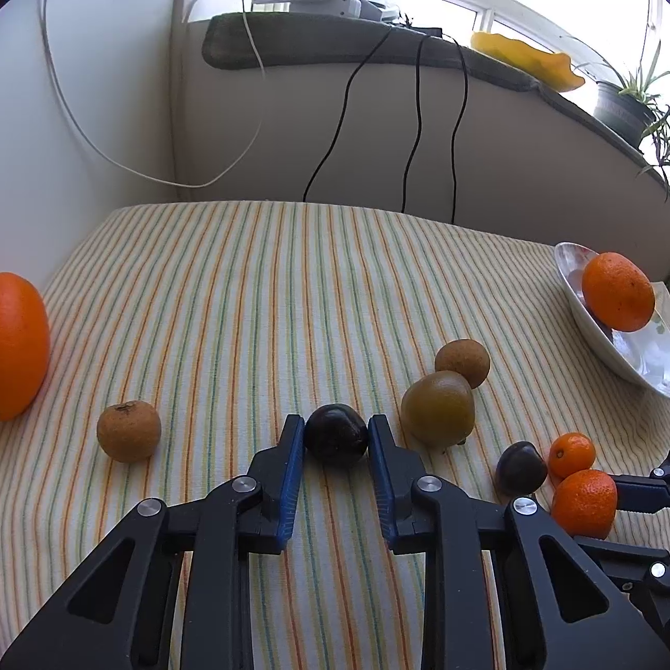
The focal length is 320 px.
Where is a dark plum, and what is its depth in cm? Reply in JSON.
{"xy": [335, 436], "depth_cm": 11.0}
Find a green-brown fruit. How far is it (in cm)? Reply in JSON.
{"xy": [438, 408], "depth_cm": 11.6}
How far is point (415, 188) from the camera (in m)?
0.383
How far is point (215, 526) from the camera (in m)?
0.062
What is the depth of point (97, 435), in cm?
9.3
